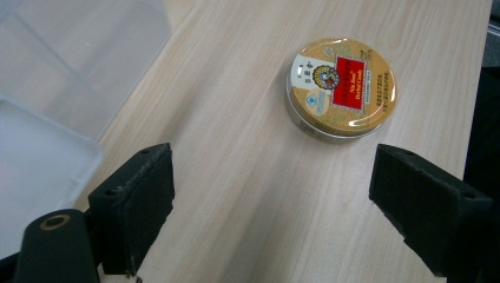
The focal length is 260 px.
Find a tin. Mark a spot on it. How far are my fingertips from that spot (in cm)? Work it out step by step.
Where the fingertips would meet: at (271, 158), depth ≈ 11.4 cm
Tin: at (341, 89), depth ≈ 16.2 cm
Ahead = object depth − fingertip depth = 16.2 − 11.4 = 4.8 cm
Right of the fingertips ≈ 4.8 cm
Down from the fingertips ≈ -4.1 cm
Distance = √(ahead² + right² + down²) = √(4.8² + 4.8² + (-4.1)²) = 7.9 cm
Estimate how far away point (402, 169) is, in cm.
8.0
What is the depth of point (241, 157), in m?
0.169
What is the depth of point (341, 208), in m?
0.162
